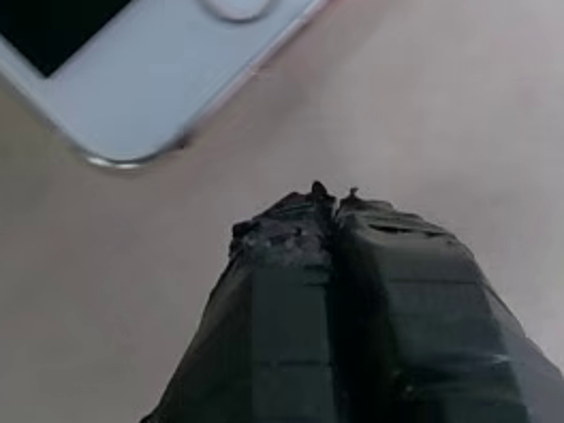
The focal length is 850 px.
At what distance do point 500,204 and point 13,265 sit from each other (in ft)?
0.225

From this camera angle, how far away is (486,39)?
0.126 metres

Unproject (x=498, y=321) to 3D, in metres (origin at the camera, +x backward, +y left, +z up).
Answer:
(-0.071, -0.018, -0.009)

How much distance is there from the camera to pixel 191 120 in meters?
0.106

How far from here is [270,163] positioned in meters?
0.117

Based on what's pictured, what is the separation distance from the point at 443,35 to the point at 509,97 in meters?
0.013

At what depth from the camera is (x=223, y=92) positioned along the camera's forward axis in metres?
0.107

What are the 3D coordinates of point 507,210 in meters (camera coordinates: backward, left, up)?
(-0.124, -0.032, 0.000)

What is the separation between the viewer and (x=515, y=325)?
2.88 inches

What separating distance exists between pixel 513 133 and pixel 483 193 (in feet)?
0.034

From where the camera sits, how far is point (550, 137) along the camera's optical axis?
4.96 inches

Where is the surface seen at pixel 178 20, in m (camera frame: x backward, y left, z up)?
(-0.106, 0.013, 0.024)

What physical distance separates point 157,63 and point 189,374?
4.9 cm

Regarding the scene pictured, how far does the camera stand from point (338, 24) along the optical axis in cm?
12.1

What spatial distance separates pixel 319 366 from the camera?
0.065 metres

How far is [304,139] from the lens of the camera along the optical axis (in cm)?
11.9

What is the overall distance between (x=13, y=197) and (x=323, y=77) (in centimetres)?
4.6
